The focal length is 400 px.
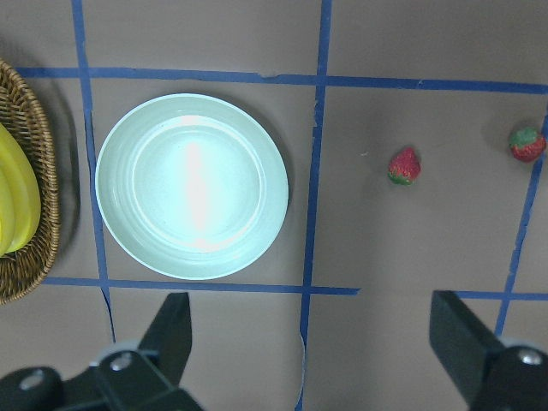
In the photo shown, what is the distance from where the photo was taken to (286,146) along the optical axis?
0.42m

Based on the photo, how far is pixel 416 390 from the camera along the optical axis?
515 millimetres

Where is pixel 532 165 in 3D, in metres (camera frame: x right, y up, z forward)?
(0.269, 0.041, 0.427)

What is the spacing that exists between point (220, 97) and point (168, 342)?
1.069 feet

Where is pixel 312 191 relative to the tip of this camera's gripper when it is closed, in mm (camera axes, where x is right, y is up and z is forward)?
(24, 53, 276)

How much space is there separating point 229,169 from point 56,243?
19.4cm

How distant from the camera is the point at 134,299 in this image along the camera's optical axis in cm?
47.5

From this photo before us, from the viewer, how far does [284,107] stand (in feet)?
1.34

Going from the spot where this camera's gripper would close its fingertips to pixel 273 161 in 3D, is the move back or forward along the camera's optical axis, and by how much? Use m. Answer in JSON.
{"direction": "forward", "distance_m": 0.248}

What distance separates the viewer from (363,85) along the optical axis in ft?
1.32

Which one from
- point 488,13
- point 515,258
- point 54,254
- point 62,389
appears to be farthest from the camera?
point 515,258

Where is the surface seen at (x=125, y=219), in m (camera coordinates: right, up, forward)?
(-0.166, -0.016, 0.428)

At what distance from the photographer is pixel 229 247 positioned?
0.44 m

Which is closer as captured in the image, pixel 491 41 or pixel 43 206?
pixel 491 41

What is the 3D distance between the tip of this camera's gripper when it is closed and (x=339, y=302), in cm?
33.1

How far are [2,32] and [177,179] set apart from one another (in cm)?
21.9

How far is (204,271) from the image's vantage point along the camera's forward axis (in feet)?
1.45

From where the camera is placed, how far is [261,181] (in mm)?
421

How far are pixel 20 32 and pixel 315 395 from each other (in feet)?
1.73

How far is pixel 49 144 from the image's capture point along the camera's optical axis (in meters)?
0.38

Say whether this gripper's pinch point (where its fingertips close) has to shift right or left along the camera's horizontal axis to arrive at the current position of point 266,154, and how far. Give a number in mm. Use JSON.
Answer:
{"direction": "left", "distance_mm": 25}

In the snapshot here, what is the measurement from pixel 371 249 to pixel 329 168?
0.11 metres

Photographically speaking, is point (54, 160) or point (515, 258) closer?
point (54, 160)

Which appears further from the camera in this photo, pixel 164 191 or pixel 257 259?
pixel 257 259

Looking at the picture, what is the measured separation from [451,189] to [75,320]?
464mm

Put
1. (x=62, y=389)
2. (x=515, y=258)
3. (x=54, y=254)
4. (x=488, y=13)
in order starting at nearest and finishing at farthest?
(x=62, y=389) → (x=488, y=13) → (x=54, y=254) → (x=515, y=258)

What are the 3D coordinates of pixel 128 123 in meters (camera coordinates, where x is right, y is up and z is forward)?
(-0.150, 0.079, 0.393)
